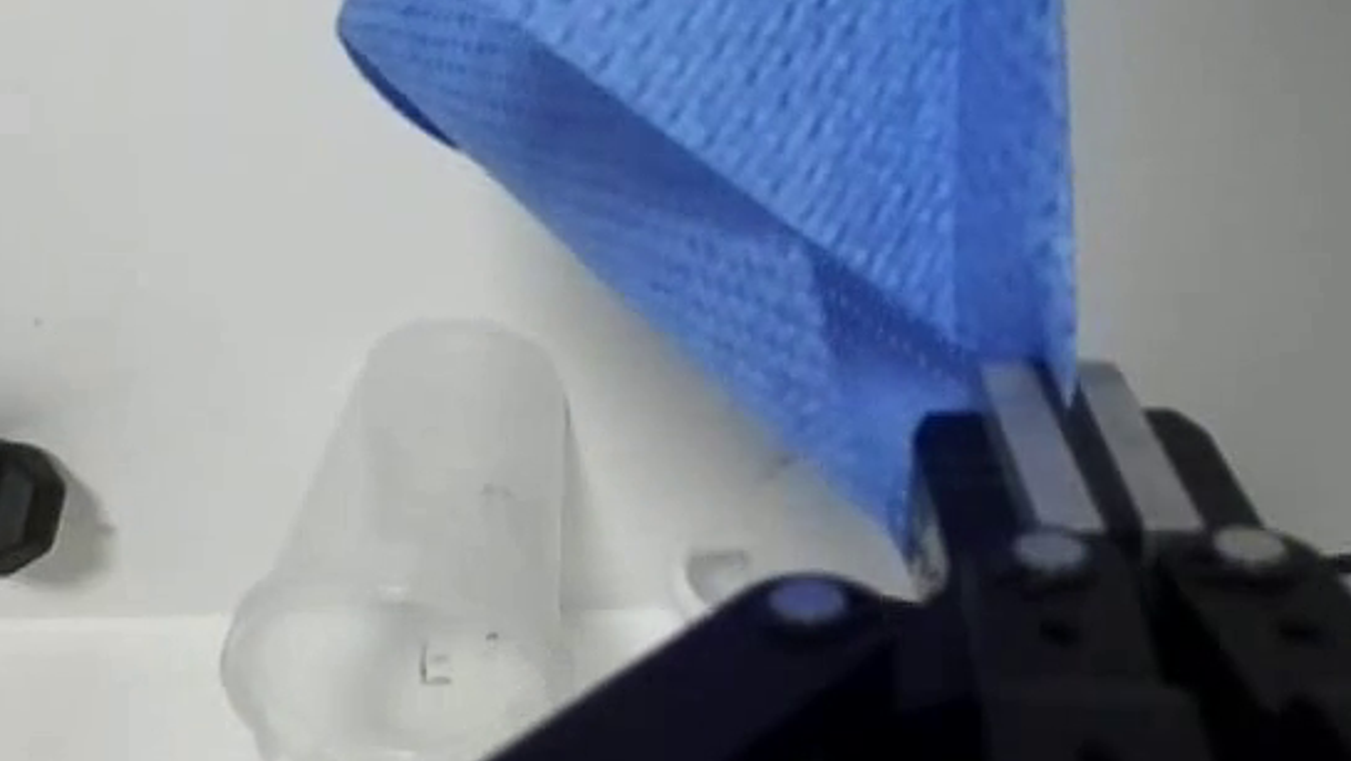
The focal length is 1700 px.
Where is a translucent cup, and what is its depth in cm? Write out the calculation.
Location: (375, 715)
Opposite edges: (305, 502), (562, 632)
Size in the image = √((562 − 305)² + (632 − 502)²) = 288 px
Actual size ≈ 9.0 cm
Distance = focal length × actual size / size in the image = 1700 × 9.0 / 288 = 53.1 cm
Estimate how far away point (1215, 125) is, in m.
0.513
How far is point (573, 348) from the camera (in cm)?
57.8
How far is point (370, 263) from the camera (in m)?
0.557
